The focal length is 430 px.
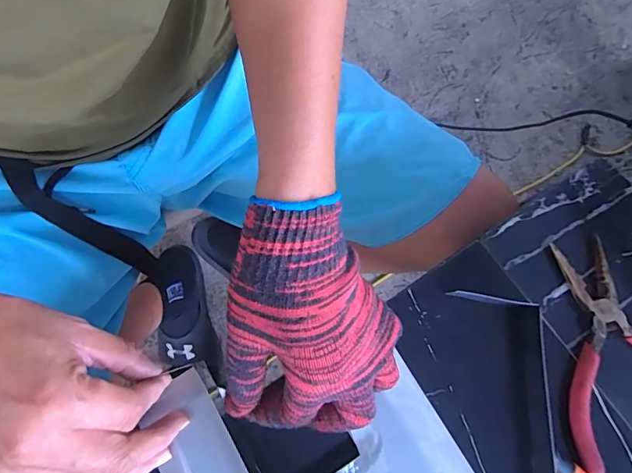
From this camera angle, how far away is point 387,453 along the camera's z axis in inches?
12.24

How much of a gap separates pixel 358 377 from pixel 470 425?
0.101 meters

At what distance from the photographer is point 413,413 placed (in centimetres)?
31.4

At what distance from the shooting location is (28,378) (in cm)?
22.1

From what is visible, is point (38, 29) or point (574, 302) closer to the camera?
point (38, 29)

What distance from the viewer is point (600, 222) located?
34.4 centimetres

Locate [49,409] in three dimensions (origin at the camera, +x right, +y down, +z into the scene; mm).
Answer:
(-133, 85, 218)

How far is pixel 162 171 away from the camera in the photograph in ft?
1.269

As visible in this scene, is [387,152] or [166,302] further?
[166,302]

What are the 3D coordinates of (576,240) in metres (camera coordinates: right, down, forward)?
(0.194, 0.000, 0.341)

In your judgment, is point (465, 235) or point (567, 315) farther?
point (465, 235)

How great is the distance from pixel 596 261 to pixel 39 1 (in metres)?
0.403

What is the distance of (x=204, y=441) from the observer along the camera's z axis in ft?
1.024

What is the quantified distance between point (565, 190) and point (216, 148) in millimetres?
301

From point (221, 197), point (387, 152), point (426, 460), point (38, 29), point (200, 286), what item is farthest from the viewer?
point (200, 286)

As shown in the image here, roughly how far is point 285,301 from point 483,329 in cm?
17.2

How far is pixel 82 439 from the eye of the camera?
0.791ft

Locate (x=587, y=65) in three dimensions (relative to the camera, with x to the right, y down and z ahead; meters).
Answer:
(0.634, -0.406, 1.023)

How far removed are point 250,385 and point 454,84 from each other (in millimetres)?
933

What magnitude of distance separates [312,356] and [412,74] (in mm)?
923

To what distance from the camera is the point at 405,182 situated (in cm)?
40.8

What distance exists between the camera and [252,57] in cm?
27.3

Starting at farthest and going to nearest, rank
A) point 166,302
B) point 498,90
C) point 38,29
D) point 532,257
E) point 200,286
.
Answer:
point 498,90 → point 200,286 → point 166,302 → point 532,257 → point 38,29
